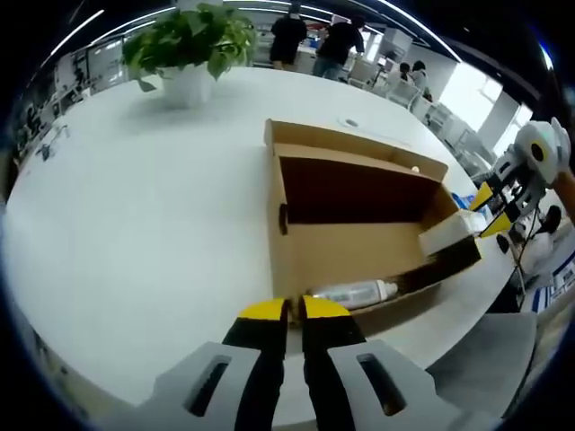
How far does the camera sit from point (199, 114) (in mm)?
376

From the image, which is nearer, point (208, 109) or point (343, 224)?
point (343, 224)

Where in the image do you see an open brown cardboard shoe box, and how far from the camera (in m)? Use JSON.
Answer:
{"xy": [359, 144], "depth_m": 0.360}

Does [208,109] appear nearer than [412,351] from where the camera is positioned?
No

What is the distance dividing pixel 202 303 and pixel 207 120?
378mm

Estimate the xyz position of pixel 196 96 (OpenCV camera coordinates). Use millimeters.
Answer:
(-260, -311, 383)

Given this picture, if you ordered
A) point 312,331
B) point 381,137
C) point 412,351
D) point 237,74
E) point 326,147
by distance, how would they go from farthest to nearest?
1. point 237,74
2. point 381,137
3. point 326,147
4. point 412,351
5. point 312,331

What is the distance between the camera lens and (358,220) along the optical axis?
0.276 meters

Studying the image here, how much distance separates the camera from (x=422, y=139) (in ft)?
2.128

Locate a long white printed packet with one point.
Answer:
[445, 236]

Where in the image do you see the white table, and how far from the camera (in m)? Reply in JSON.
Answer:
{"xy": [135, 197], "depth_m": 0.213}

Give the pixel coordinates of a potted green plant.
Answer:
[189,45]

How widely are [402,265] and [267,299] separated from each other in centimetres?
20.1

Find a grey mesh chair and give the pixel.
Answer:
(490, 350)

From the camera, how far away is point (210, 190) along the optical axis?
252 millimetres

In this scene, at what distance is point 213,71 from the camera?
28.4 centimetres

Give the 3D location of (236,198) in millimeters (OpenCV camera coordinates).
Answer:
(-80, -21, 254)

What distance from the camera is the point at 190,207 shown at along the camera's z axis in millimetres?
229

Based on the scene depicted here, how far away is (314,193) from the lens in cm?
23.3

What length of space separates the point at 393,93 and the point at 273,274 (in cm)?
320.6

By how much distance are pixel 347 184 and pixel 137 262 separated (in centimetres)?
28.2

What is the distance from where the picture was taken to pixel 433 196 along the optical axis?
0.275 m
